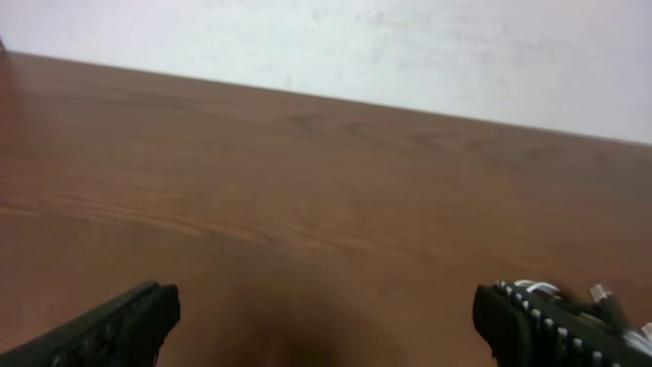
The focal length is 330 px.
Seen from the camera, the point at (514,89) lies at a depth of 58 cm.
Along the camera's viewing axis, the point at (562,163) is 55 cm out.
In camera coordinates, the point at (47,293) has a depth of 26 cm.
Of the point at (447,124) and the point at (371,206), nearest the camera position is the point at (371,206).
